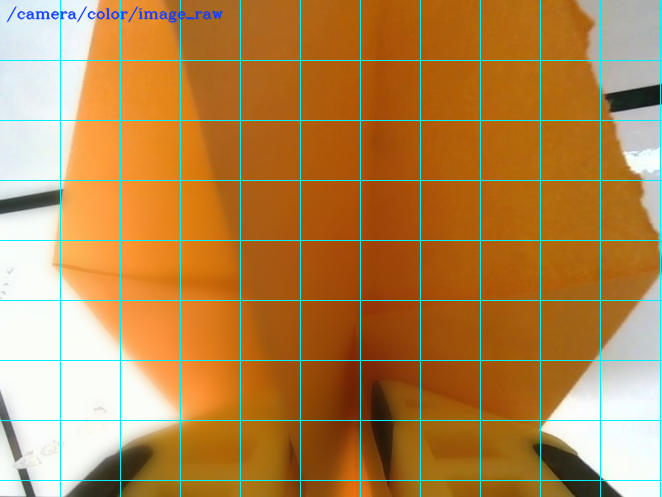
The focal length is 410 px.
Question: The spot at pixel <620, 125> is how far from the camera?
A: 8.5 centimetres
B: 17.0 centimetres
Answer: A

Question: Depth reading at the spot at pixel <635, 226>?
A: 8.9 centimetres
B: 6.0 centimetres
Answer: A

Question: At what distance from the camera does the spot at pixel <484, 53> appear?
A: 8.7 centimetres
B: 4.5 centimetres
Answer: A

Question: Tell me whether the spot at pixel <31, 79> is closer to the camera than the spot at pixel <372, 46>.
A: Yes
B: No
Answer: B

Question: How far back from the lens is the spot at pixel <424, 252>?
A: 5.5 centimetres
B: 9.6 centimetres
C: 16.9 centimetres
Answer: B

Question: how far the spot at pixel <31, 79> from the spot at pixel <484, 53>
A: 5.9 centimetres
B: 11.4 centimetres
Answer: B

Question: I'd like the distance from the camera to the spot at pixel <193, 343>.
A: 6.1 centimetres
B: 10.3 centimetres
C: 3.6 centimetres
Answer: B

